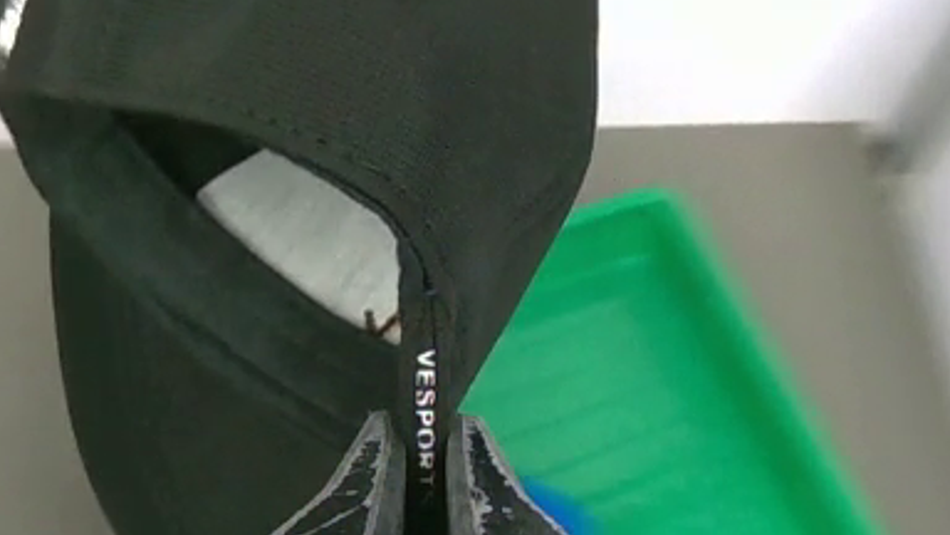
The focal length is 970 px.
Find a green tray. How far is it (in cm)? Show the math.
Pixel: (634, 390)
Edges: (591, 517), (793, 396)
Span in the image = sqrt((793 - 591)^2 + (517 - 396)^2) = 235 px
Physical span: about 13.3 cm
Distance = focal length * physical span / span in the image = 970 * 13.3 / 235 = 54.9 cm
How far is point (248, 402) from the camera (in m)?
0.21
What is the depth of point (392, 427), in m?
0.14
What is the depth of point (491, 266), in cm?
14.2
